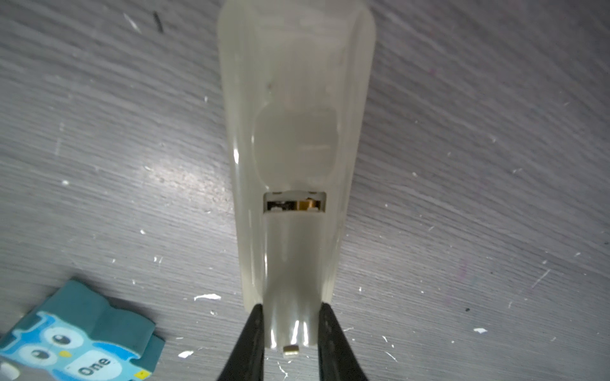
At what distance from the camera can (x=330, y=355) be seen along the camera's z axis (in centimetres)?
6.5

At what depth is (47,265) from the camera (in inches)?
4.41

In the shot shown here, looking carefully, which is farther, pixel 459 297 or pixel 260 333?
pixel 459 297

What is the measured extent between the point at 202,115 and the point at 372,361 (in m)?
0.215

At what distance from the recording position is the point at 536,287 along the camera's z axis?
0.502 ft

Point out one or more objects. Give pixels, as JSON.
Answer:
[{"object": "remote control", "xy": [290, 132]}]

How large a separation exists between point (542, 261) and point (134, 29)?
24.9cm

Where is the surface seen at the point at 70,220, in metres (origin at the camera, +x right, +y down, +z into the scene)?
(-0.105, 0.012, 0.101)

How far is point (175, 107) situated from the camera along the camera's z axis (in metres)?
0.084

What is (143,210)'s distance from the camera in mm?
102

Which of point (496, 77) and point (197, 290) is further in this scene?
point (197, 290)

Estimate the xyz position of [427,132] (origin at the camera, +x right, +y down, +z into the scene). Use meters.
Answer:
(0.062, -0.026, 0.097)

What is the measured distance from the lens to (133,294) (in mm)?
126

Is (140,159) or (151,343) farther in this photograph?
(151,343)

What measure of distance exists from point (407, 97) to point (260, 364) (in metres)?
0.113

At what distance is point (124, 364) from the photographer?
0.125 metres

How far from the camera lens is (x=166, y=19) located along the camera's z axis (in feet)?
0.236

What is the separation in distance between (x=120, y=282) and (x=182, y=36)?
124 millimetres
